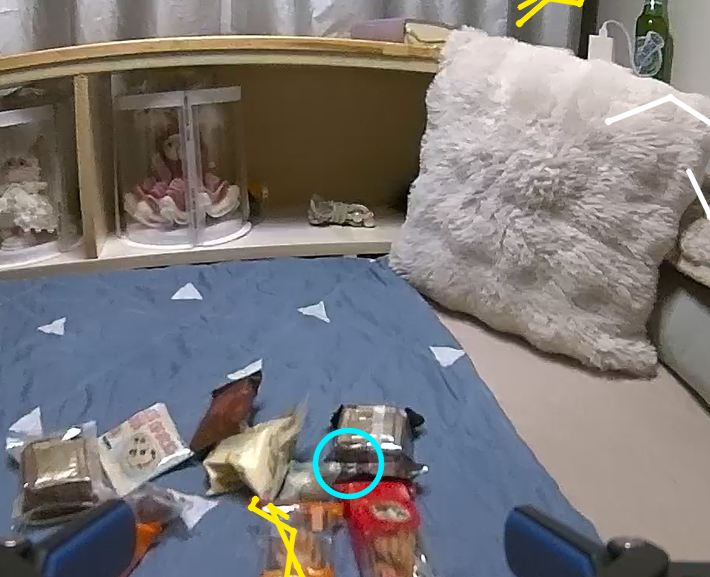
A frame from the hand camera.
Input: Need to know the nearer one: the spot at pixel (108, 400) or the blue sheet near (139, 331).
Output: spot at pixel (108, 400)
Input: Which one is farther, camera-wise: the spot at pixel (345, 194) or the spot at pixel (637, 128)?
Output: spot at pixel (345, 194)
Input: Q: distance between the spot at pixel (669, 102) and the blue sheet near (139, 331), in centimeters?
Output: 68.4
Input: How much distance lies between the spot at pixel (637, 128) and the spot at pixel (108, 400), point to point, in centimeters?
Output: 64.4
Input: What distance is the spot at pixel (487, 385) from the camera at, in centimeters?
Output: 59.2
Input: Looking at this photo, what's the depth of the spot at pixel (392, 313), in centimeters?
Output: 66.6
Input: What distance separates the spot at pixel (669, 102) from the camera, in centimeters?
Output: 62.2
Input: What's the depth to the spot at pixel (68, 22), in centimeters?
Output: 86.8
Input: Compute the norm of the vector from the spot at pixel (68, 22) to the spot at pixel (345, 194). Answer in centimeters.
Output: 60.8
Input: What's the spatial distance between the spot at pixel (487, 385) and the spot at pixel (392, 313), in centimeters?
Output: 14.0
